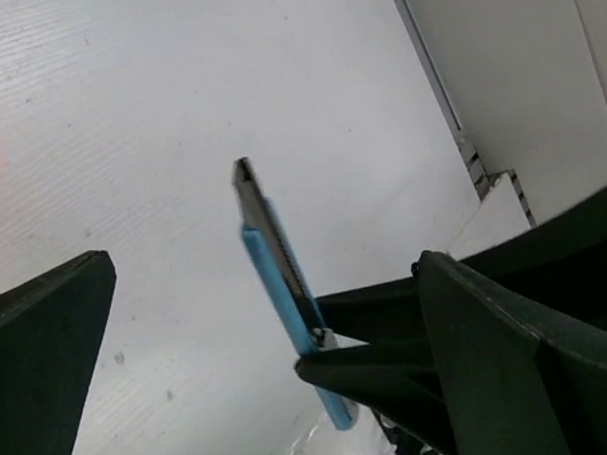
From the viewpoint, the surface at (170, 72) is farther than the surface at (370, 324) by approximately 19.5 cm.
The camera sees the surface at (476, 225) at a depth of 65.7 cm.
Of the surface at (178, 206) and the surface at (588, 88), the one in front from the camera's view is the surface at (178, 206).
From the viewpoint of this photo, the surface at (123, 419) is 33.8 cm away.
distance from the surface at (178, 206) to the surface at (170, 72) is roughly 10.1 cm
